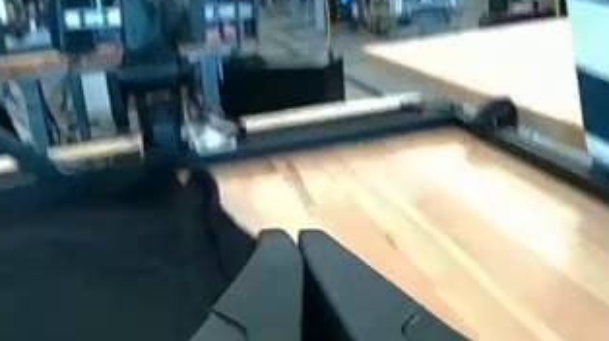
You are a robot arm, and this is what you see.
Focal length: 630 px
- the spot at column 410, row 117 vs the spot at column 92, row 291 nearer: the spot at column 92, row 291
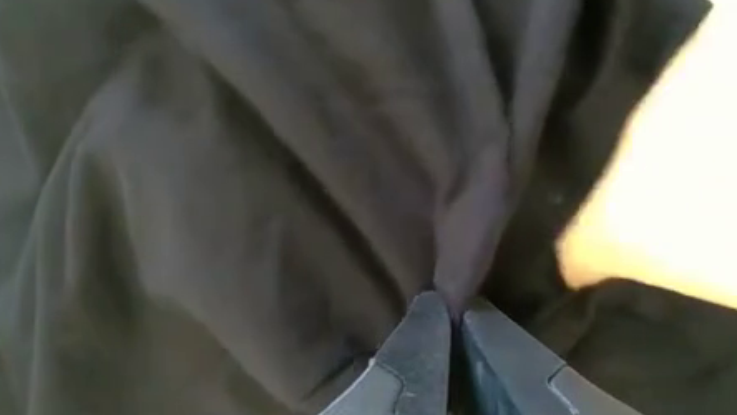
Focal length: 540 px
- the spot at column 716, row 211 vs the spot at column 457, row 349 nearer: the spot at column 457, row 349
